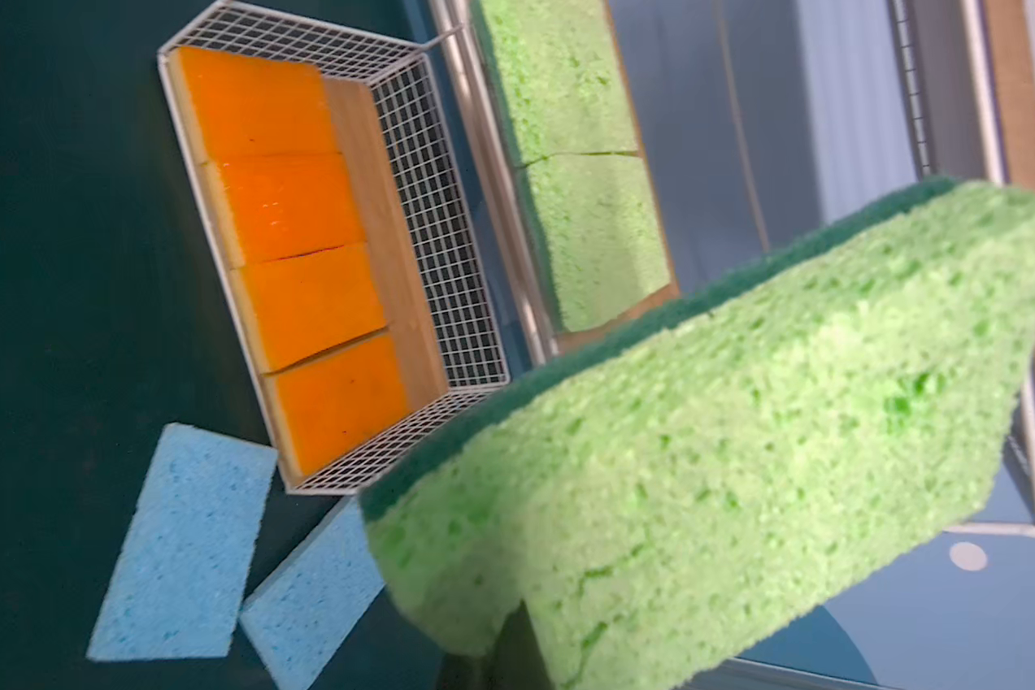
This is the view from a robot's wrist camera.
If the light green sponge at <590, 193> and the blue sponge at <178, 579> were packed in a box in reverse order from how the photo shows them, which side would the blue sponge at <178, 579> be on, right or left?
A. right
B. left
A.
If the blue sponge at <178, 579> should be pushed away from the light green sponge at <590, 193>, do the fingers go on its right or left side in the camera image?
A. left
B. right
B.
